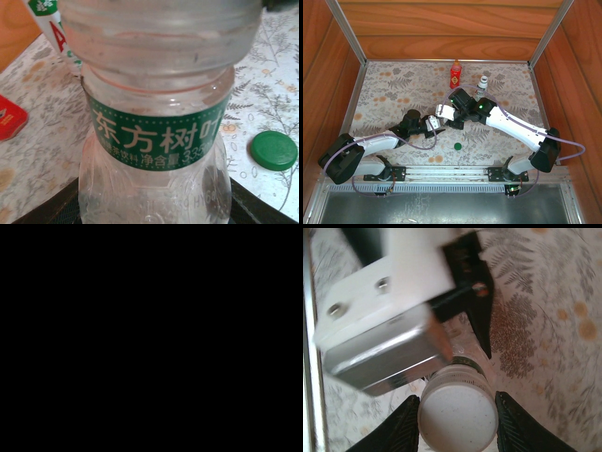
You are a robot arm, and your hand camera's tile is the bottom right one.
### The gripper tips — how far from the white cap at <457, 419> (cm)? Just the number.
1.6

